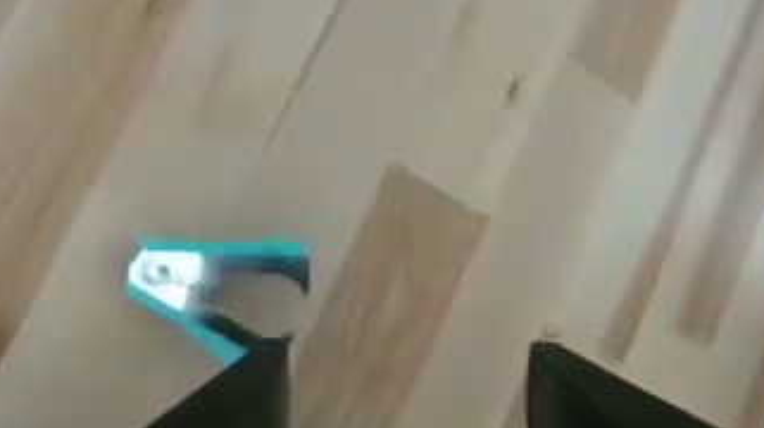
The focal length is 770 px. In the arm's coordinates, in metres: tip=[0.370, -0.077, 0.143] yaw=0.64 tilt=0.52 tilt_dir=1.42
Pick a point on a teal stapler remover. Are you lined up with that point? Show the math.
Teal stapler remover: pixel (213, 272)
Going straight down, the gripper lands at: (209, 305)
Error right in the image ≈ 0.001 m
Error up in the image ≈ 0.010 m
Image right, in the arm's axes = (cos(yaw), sin(yaw)) = (cos(0.64), sin(0.64)) = (0.802, 0.597)
Image up, in the arm's axes = (-sin(yaw), cos(yaw)) = (-0.597, 0.802)
Move = error right · image right + error up · image up = 0.001 · (0.802, 0.597) + 0.010 · (-0.597, 0.802) = (-0.005, 0.009) m
Target = tip + move = (0.370, -0.077) + (-0.005, 0.009) = (0.365, -0.068) m
Length of the move = √((-0.005)² + 0.009²) = 0.010 m
Lined up (within 0.02 m)? 0.010 < 0.02, so yes
